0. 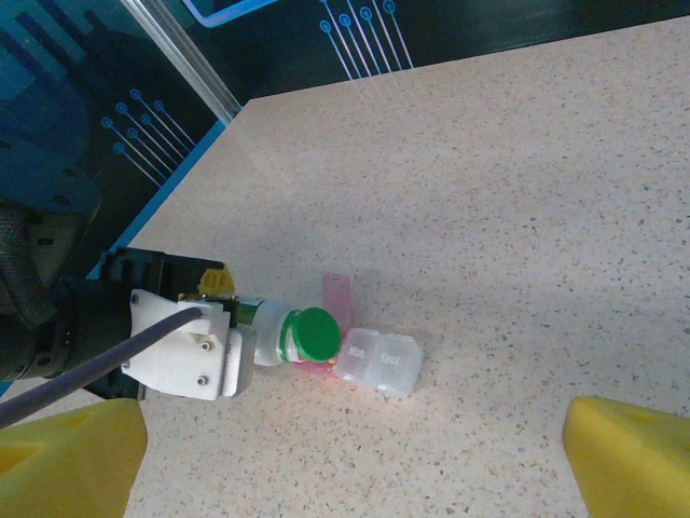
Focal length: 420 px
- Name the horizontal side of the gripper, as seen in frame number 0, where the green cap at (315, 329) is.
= left
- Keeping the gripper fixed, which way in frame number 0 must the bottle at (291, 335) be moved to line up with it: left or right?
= right
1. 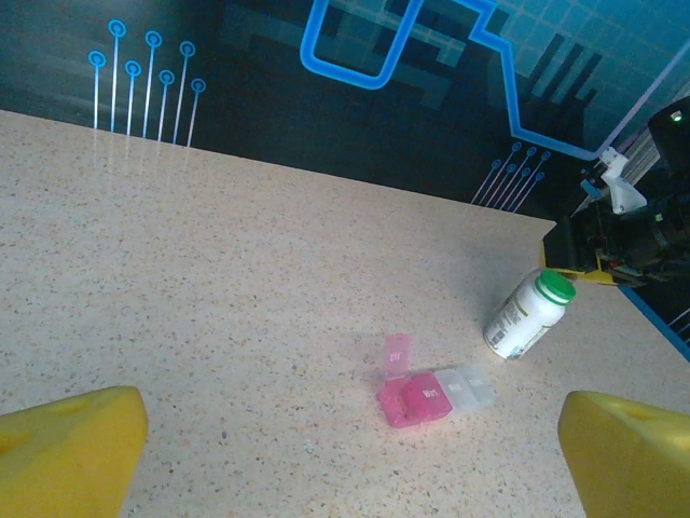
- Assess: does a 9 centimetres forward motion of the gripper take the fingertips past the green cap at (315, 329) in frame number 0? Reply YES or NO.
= NO
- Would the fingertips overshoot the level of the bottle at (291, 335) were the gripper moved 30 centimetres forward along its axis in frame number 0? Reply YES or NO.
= YES
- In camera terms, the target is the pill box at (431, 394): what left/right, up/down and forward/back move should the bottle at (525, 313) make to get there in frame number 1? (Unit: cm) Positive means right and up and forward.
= [-11.6, -6.2, -7.5]
